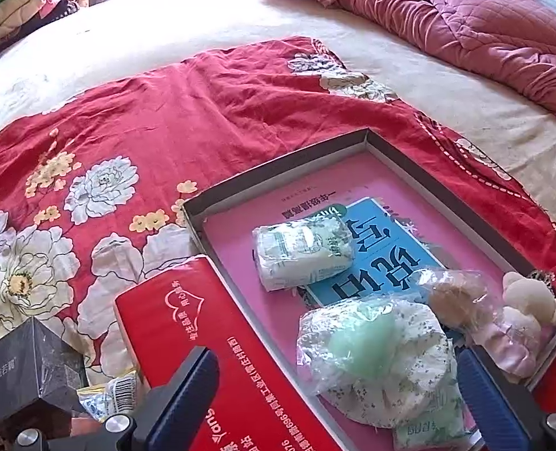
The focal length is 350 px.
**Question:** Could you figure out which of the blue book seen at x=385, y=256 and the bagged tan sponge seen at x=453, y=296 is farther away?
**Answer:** The blue book lies farther out.

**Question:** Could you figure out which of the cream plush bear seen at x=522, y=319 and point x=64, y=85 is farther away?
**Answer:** Point x=64, y=85 lies farther out.

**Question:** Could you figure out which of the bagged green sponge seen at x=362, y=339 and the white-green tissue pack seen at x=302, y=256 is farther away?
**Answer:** The white-green tissue pack lies farther out.

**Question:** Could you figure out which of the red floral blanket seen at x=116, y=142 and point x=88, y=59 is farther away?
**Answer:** Point x=88, y=59 lies farther out.

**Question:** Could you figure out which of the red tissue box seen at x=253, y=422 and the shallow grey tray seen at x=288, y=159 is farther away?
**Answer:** The shallow grey tray lies farther out.

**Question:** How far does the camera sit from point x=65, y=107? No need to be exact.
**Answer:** 52 centimetres or so.

